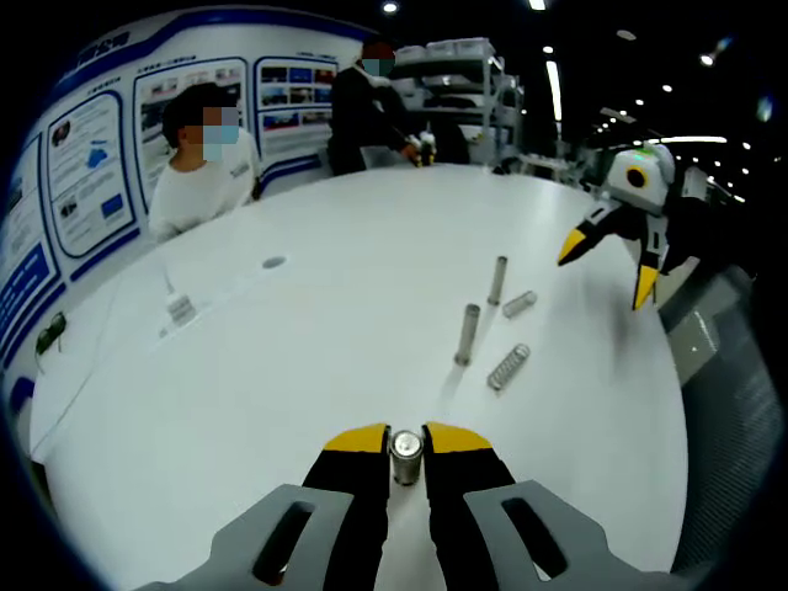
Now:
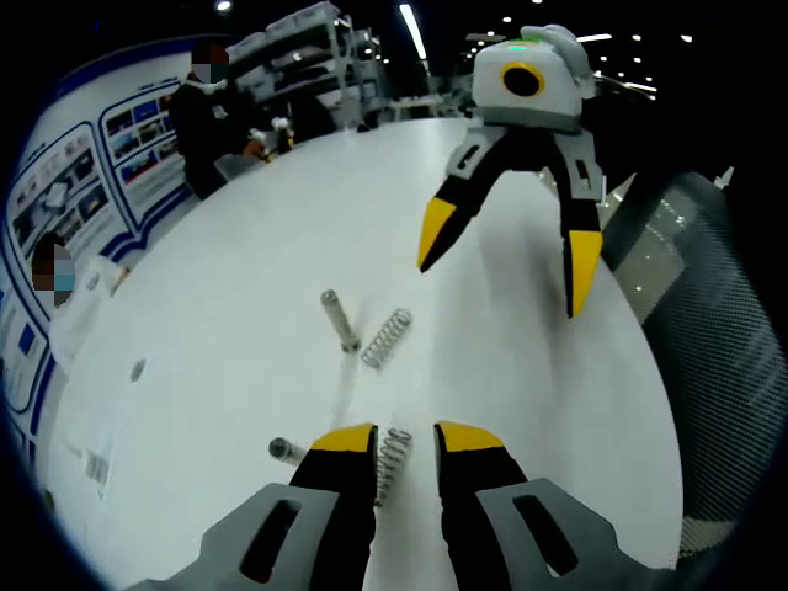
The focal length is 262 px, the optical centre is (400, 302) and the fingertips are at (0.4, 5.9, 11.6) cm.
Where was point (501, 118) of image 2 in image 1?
[620, 197]
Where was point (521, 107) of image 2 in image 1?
[632, 193]
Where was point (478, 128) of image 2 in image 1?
[606, 199]
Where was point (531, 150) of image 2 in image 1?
[629, 220]
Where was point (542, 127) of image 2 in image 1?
[640, 208]
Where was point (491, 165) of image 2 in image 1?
[607, 223]
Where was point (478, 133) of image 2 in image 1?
[605, 201]
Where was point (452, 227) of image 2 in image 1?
[580, 248]
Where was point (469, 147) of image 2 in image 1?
[599, 207]
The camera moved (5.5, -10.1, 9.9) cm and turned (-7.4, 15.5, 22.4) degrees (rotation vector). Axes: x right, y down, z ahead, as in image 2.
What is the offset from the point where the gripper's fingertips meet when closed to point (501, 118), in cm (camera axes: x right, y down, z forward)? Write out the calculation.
In image 1: (620, 197)
Lens distortion: too large to triangulate
Depth ≈ 14.2 cm
Right of the camera ≈ 7.2 cm
Down from the camera ≈ -13.0 cm
From the fingertips = (right, down, depth) - fingertips = (7.2, -13.0, 14.2) - (0.4, 5.9, 11.6) = (6.8, -18.9, 2.6) cm
Would closing now pinch that exact spot? no
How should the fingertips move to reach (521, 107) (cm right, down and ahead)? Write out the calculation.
In image 1: (632, 193)
Lens distortion: too large to triangulate
Depth ≈ 12.3 cm
Right of the camera ≈ 8.0 cm
Down from the camera ≈ -12.8 cm
From the fingertips = (right, down, depth) - fingertips = (8.0, -12.8, 12.3) - (0.4, 5.9, 11.6) = (7.6, -18.7, 0.7) cm
Would closing now pinch that exact spot? no
